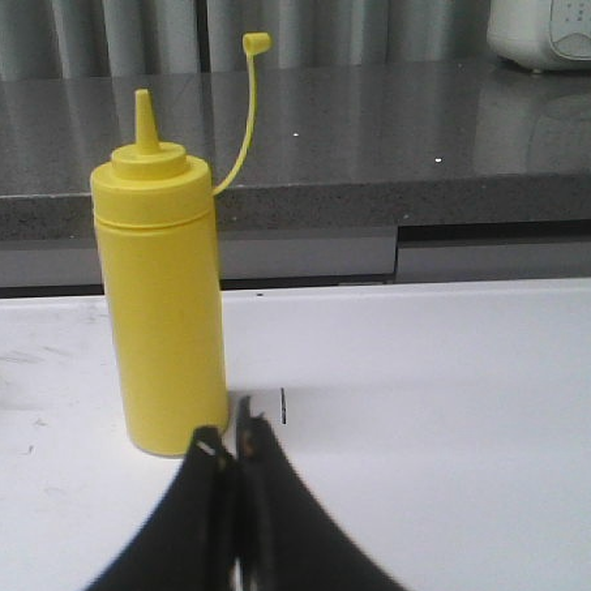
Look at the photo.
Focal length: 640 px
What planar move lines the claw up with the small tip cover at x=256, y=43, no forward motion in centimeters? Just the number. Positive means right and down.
[1.2, -7.7]

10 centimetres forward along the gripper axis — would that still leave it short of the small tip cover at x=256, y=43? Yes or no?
Yes.

